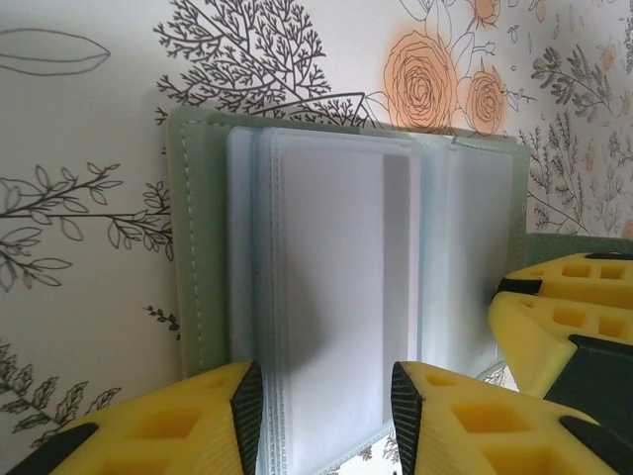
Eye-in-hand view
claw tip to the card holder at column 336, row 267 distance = 2.9 centimeters.
